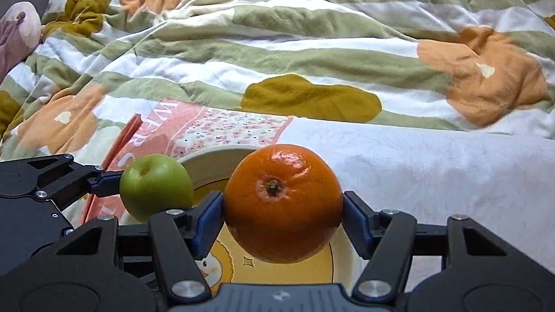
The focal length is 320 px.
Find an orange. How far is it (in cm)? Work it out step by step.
Location: (281, 195)
Edges: (223, 203), (342, 203)
Span in pixels = 342 - 223 = 119 px
Actual span ~ 4.8 cm
Depth = focal length * actual span / span in pixels = 320 * 4.8 / 119 = 12.9 cm
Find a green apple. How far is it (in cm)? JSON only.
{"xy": [156, 184], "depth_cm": 19.4}
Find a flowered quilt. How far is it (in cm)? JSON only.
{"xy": [439, 30], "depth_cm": 59.5}
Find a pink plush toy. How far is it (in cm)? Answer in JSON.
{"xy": [12, 40], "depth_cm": 68.5}
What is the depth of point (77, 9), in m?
0.881
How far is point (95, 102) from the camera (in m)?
0.700
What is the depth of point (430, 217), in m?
0.228
